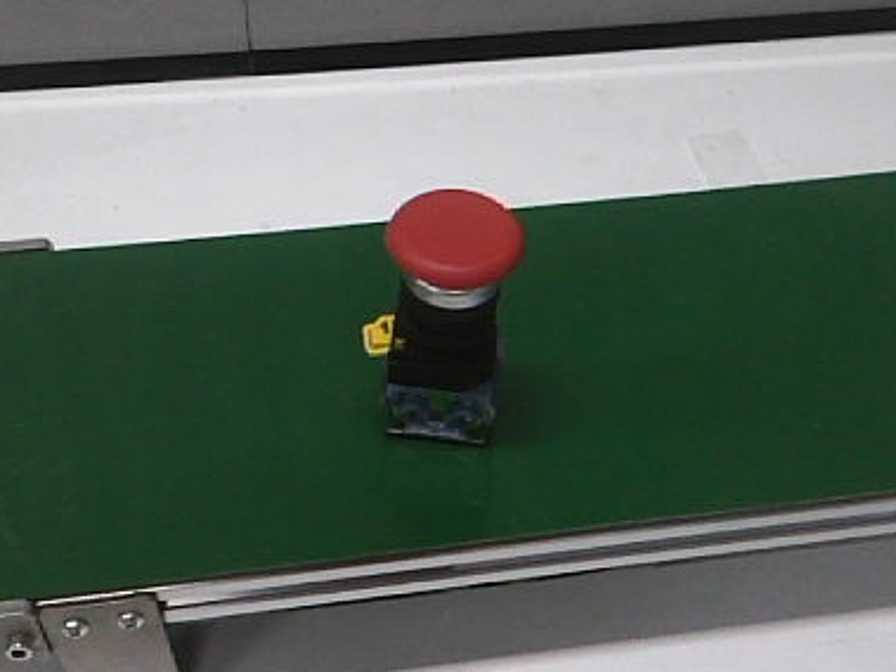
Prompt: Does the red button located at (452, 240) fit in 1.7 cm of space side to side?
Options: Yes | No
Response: No

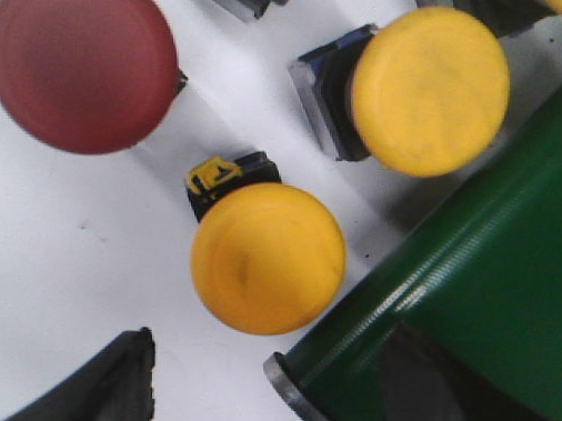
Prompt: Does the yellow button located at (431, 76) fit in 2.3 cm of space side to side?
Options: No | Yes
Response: No

